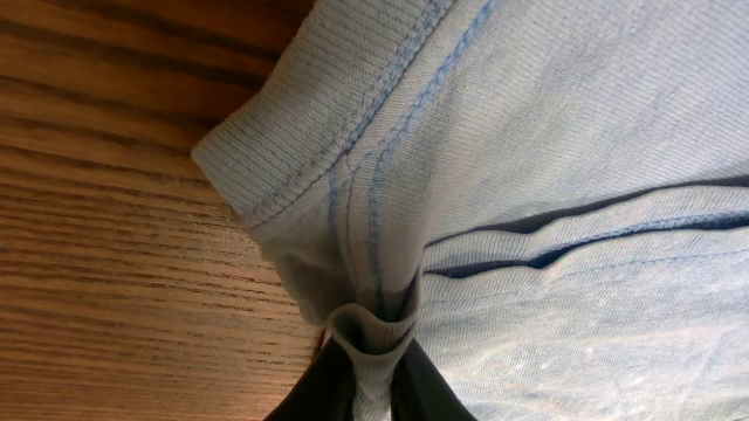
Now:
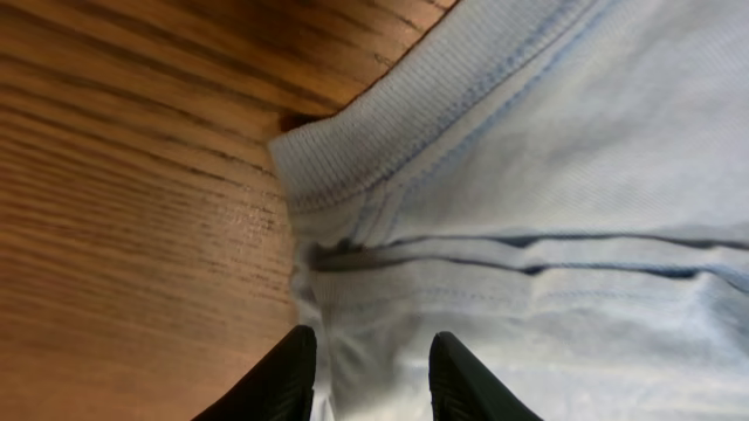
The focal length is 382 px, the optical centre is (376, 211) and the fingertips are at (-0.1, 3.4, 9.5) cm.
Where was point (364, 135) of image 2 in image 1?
[304, 101]
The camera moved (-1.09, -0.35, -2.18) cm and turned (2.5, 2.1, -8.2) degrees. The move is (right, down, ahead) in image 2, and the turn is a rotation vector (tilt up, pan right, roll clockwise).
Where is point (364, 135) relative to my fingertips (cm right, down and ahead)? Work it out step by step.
In image 1: (304, 101)
Lens distortion: small
Corrected for the turn = (304, 101) rotated by (-2.5, -2.1, 8.2) degrees = (306, 108)
Disparity in x = 306 - 364 = -58 px
Pixels from centre = 306 - 376 = -70 px
Depth = (focal length * move right - pixels from centre * move ahead) / disparity = (382 * (-1.09) - (-70) * (-2.18)) / (-58) = (-416.38 - 152.6) / (-58) = -568.98 / (-58) = 9.8 cm
Right of the camera = (x - centre x) * depth / focal length = (364 - 376) * 9.8 / 382 = -0.3 cm
Down from the camera = (y - centre y) * depth / focal length = (135 - 211) * 9.8 / 382 = -1.9 cm
Offset = (right, down, depth) - fingertips = (-0.3, -1.9, 9.8) - (-0.1, 3.4, 9.5) = (-0.2, -5.3, 0.3) cm
Between the fingers? no
